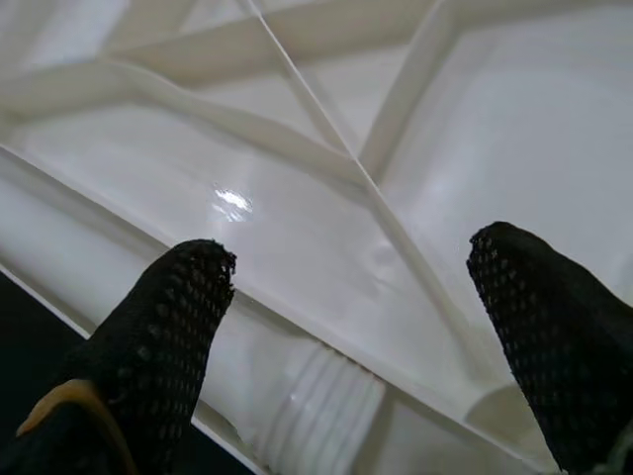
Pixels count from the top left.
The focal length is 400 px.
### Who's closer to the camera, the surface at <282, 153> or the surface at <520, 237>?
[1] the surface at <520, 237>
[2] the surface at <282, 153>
[1] the surface at <520, 237>

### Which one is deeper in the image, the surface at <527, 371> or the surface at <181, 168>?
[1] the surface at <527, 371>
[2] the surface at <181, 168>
[2] the surface at <181, 168>

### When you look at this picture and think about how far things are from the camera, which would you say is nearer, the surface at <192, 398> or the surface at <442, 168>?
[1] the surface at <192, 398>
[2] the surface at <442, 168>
[1] the surface at <192, 398>

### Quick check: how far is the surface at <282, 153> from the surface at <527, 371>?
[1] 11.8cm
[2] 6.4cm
[1] 11.8cm

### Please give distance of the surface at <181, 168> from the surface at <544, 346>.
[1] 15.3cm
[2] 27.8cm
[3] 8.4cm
[1] 15.3cm

